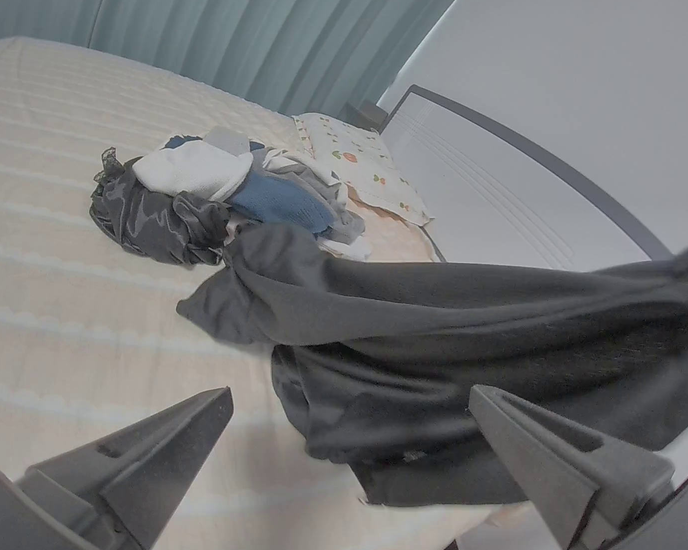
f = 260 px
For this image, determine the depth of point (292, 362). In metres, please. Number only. 0.276
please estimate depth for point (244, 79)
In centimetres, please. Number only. 114.6
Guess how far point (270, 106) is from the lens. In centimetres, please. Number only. 130.4
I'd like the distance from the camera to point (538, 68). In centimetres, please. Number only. 55.6
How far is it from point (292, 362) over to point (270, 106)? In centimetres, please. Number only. 153.1
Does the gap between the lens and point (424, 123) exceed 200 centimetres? No
